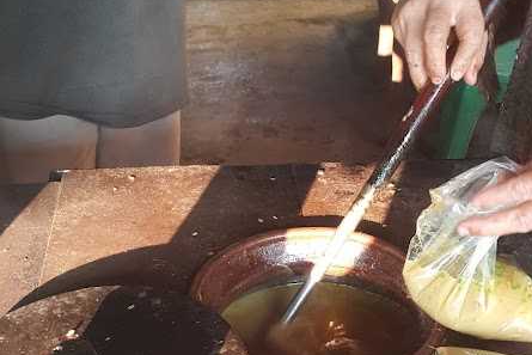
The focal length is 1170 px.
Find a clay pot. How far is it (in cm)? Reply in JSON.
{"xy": [297, 264], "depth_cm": 153.0}
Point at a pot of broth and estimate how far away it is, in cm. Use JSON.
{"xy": [328, 323], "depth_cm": 151.5}
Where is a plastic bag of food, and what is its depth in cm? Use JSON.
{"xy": [474, 269], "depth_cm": 133.5}
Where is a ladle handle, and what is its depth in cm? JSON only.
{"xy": [404, 140], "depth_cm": 142.3}
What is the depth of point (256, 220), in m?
1.559
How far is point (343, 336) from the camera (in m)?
1.497
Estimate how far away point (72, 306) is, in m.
1.343
